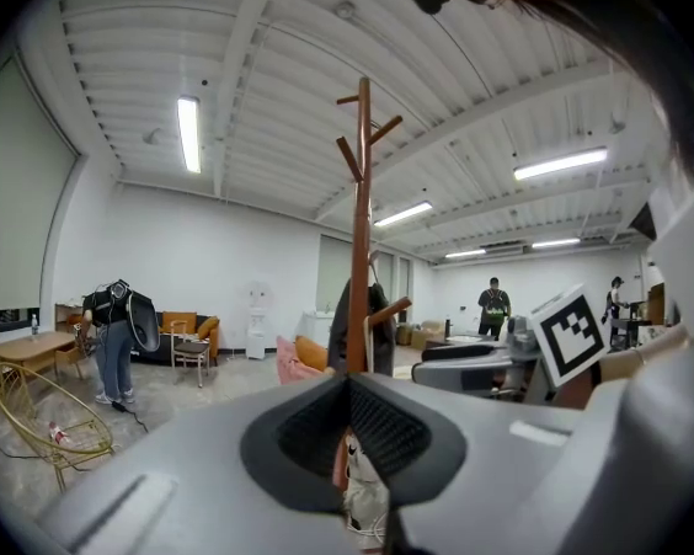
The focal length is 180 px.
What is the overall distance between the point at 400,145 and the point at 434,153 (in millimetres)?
431

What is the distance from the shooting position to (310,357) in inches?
27.86

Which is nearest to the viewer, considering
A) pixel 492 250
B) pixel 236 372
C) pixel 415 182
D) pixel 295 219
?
pixel 236 372

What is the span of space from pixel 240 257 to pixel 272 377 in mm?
1980

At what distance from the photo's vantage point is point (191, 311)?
2320 mm

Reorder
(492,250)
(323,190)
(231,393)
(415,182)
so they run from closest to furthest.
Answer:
(231,393) → (415,182) → (323,190) → (492,250)

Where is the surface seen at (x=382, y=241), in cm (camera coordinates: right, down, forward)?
(84.1, -85.9, 437.3)

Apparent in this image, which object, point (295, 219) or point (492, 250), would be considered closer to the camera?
point (295, 219)

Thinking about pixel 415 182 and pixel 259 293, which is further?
pixel 259 293

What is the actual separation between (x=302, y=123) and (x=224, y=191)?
183.2 centimetres

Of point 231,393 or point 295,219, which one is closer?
point 231,393

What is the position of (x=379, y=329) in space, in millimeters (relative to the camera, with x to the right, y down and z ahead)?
(62, 97, 339)

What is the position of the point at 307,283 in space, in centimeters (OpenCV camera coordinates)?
(-76.9, 11.7, 350.4)

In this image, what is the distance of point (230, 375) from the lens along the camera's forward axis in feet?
6.122

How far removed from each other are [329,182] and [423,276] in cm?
379.9

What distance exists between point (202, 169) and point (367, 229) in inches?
126.28

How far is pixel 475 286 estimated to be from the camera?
4.475 m

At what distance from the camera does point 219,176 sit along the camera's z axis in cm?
208.0

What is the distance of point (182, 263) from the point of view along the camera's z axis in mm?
2301

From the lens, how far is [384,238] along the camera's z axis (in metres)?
4.287

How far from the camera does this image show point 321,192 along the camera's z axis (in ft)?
9.617

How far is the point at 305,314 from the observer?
3.354 meters

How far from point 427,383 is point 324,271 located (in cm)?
364.5
